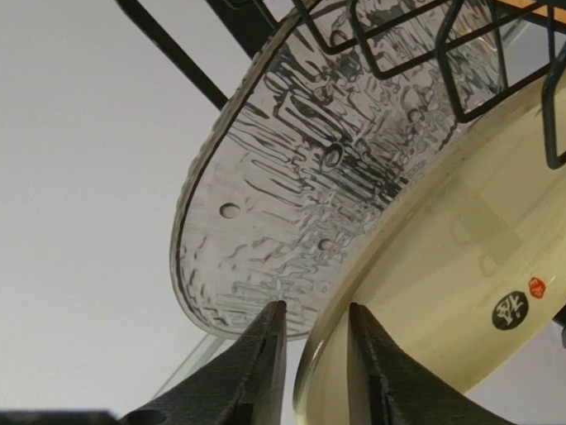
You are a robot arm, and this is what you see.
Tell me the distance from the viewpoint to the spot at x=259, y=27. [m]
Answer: Roughly 0.234 m
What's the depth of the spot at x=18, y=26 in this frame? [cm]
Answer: Roughly 27.7 cm
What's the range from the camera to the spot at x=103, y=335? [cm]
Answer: Roughly 42.1 cm
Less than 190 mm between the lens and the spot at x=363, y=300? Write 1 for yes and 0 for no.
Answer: 1
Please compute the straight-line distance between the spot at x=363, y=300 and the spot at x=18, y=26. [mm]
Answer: Roughly 233 mm
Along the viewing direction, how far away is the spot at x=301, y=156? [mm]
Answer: Roughly 159 mm
